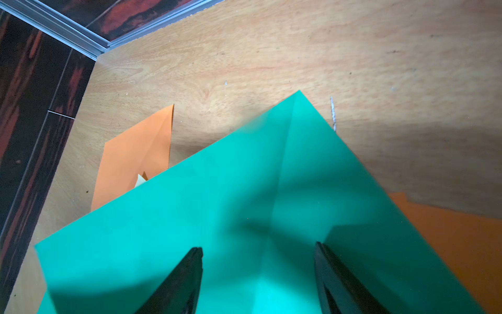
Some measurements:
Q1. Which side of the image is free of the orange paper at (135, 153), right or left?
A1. right

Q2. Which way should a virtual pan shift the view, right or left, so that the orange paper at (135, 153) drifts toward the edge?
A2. right

